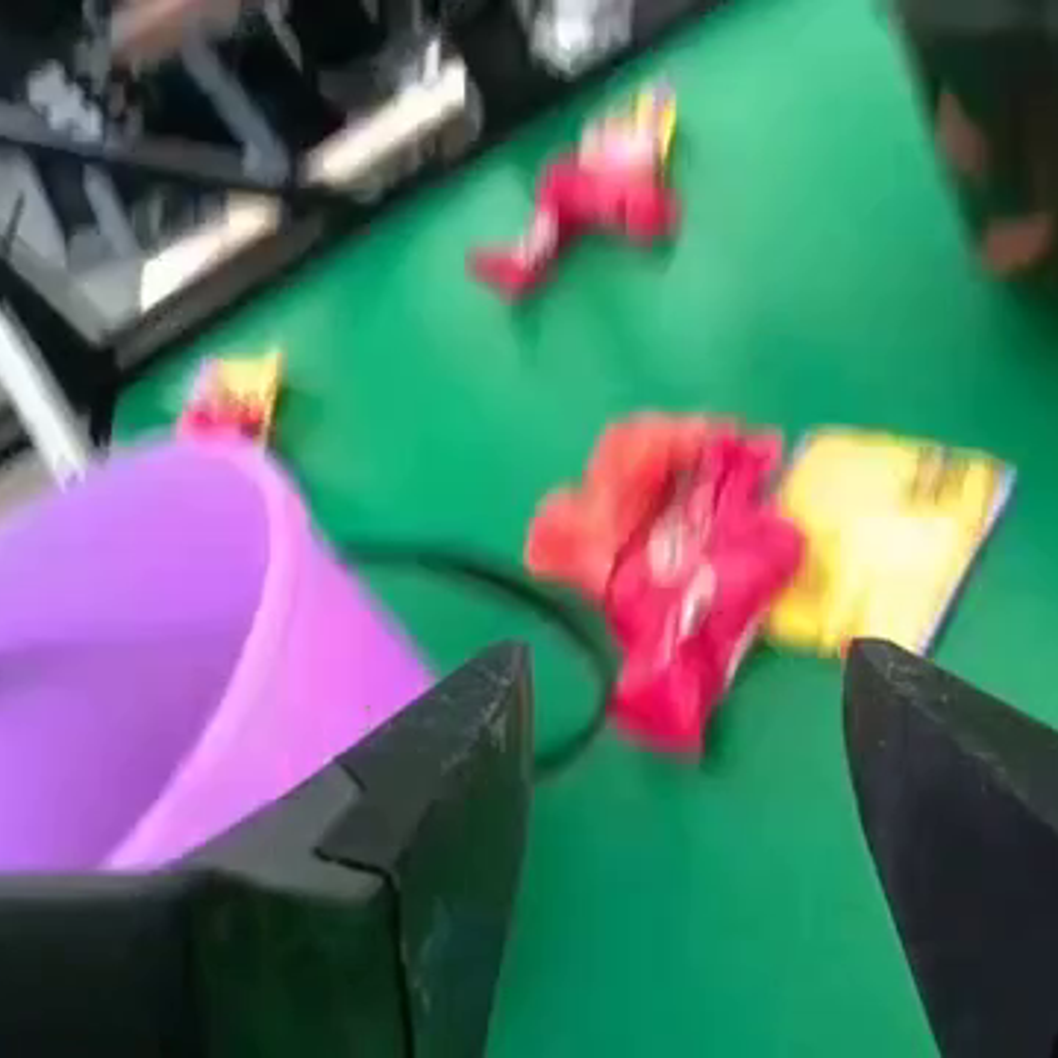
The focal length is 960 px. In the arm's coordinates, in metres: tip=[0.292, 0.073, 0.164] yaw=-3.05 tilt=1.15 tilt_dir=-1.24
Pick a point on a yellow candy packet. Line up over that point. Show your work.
Yellow candy packet: at (889, 498)
Spot straight below the gripper: (980, 1037)
Gap right in the picture ≈ 0.013 m (measured in the arm's xy plane; from this camera angle, the point appears left of the landing spot)
Gap up in the picture ≈ 0.161 m
Picture right, in the arm's axes = (cos(yaw), sin(yaw)) = (cos(-3.05), sin(-3.05)) = (-0.996, -0.091)
Picture up, in the arm's axes = (-sin(yaw), cos(yaw)) = (0.091, -0.996)
Move = gap right * picture right + gap up * picture up = 0.013 * (-0.996, -0.091) + 0.161 * (0.091, -0.996) = (0.002, -0.162) m
Target = tip + move = (0.292, 0.073) + (0.002, -0.162) = (0.294, -0.089) m
Length of the move = sqrt(0.002^2 + (-0.162)^2) = 0.162 m
Lined up before the move (within 0.02 m)? 0.162 >= 0.02, so no
